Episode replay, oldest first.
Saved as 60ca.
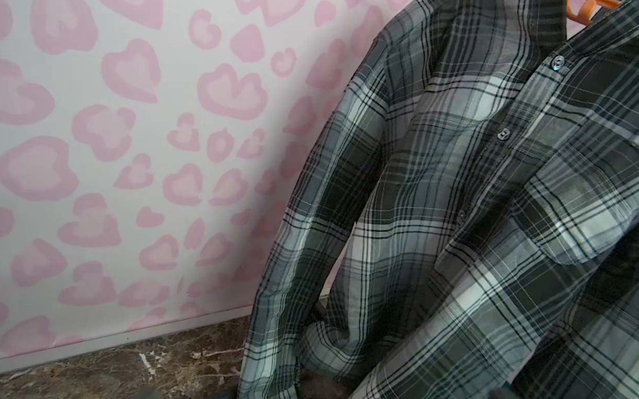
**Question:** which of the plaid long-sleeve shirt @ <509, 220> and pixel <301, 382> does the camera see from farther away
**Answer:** That would be pixel <301, 382>.

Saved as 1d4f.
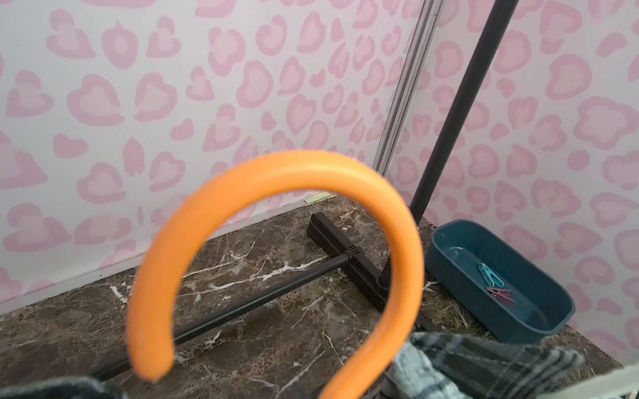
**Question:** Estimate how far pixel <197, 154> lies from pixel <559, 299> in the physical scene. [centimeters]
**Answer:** 67.4 centimeters

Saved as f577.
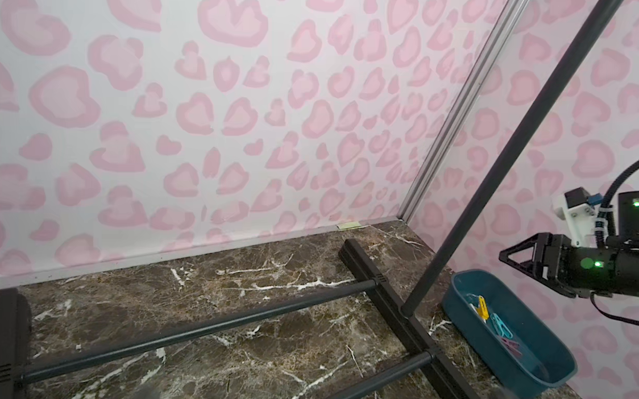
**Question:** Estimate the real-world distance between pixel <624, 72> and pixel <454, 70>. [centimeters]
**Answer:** It comes to 30.4 centimeters.

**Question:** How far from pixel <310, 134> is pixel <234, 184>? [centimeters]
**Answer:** About 16.8 centimeters apart.

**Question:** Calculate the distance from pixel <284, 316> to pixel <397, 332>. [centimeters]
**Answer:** It comes to 21.1 centimeters.

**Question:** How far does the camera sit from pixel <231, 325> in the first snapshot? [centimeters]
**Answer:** About 62.0 centimeters from the camera.

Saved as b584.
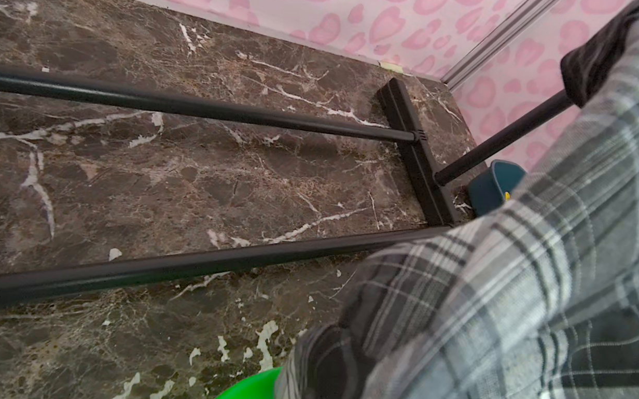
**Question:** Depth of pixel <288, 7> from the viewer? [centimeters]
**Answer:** Maybe 54.4 centimeters.

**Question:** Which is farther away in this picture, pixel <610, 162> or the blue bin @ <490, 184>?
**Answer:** My answer is the blue bin @ <490, 184>.

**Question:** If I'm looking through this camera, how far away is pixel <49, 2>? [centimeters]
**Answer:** The depth is 35.2 centimeters.

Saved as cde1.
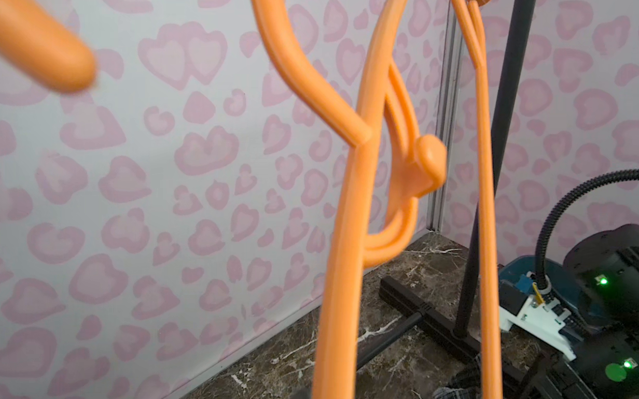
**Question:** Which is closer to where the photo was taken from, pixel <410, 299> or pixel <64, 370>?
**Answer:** Pixel <64, 370> is closest.

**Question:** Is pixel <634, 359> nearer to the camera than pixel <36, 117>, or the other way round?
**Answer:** Pixel <634, 359> is nearer.

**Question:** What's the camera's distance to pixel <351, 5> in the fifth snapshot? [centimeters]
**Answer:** Roughly 62.3 centimeters from the viewpoint.

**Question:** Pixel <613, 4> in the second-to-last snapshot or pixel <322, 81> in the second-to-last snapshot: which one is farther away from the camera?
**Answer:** Pixel <613, 4> in the second-to-last snapshot sits farther back.

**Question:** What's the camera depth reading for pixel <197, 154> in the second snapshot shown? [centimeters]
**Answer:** Looks like 56.7 centimeters.

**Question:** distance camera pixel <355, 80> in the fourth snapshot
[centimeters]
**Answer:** Roughly 60.8 centimeters from the viewpoint.

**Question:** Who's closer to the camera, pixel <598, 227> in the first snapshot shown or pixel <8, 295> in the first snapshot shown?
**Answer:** Pixel <598, 227> in the first snapshot shown, it seems.

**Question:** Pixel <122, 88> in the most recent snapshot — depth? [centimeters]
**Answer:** I'd say 44.5 centimeters.

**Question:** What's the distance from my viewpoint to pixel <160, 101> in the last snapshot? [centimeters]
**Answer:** 47.7 centimeters.

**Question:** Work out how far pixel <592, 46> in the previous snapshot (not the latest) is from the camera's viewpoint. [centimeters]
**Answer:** It's 14.2 centimeters away.

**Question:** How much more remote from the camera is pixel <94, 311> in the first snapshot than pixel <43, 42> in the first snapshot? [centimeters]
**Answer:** Estimated 17.3 centimeters.

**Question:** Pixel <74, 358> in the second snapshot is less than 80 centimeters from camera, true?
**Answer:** Yes.

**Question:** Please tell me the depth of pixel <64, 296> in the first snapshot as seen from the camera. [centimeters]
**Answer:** Approximately 45.7 centimeters.

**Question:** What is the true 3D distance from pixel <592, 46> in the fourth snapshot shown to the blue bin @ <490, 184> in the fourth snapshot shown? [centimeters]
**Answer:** I'd say 51.2 centimeters.

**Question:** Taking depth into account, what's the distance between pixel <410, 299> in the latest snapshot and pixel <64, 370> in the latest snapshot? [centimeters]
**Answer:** ~58.9 centimeters

